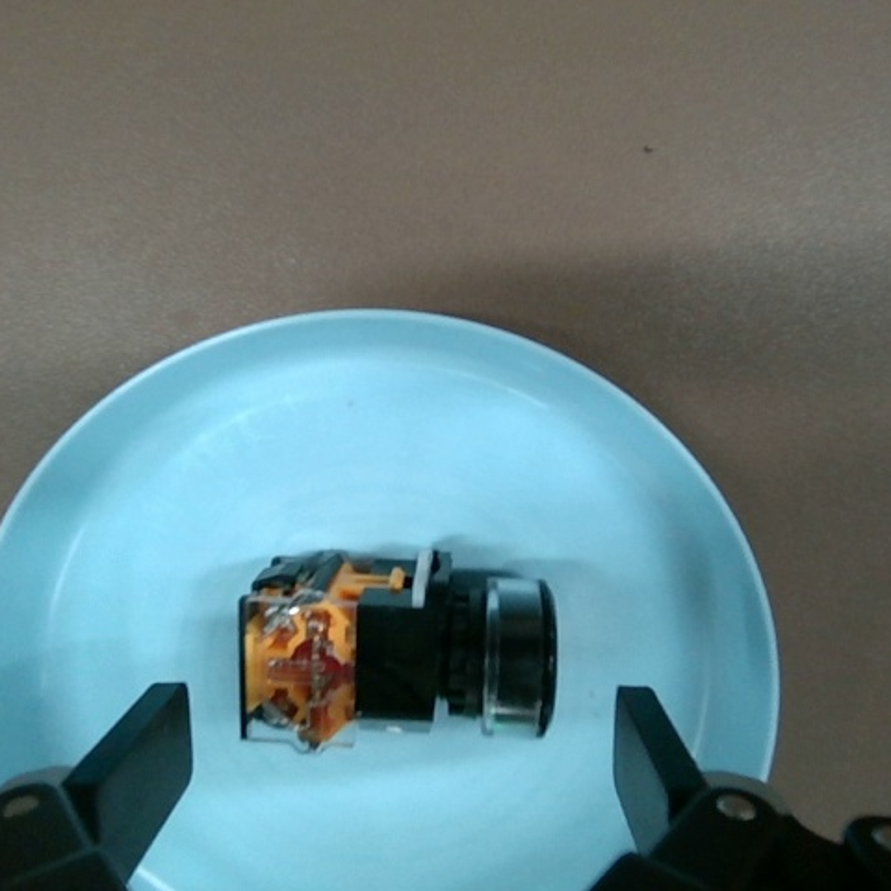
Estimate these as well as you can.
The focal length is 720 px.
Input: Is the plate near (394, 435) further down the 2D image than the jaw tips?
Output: No.
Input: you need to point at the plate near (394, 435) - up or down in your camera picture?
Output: Up.
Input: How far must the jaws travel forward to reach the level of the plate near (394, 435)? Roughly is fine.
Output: Approx. 6 mm.
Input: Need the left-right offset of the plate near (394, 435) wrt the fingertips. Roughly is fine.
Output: 2 mm to the left.
